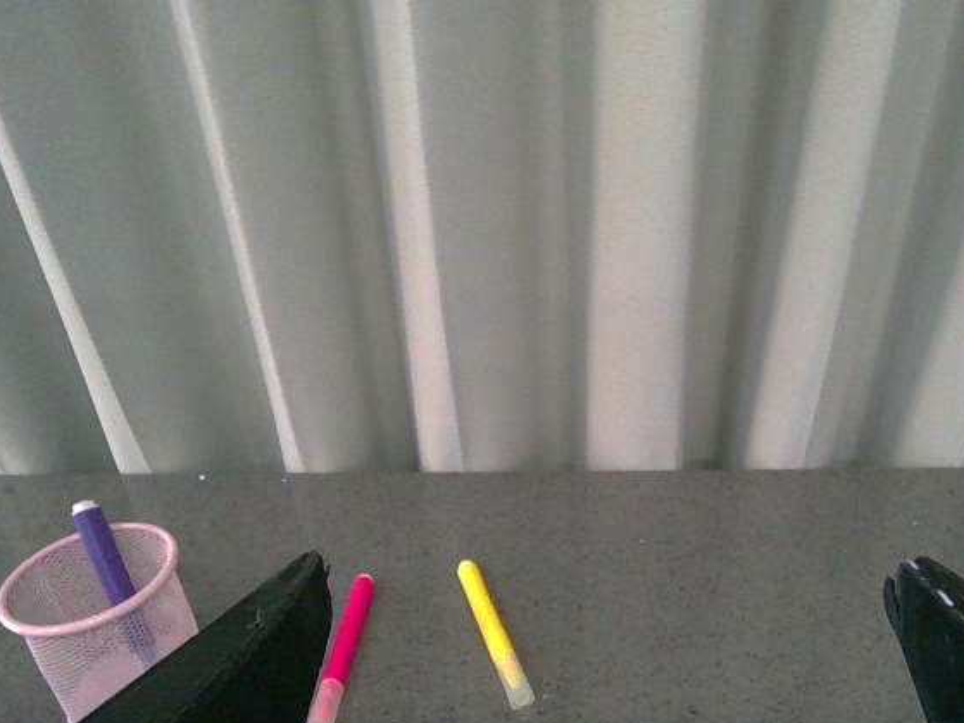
Operator: To line the hand up with the pink pen @ (326, 703), how far left or right, and how far up or down? No need to be exact.
Robot: Left: 14cm and down: 29cm
Operator: camera to the pink pen @ (326, 703) distance pls
No need to be exact.
Robot: 42cm
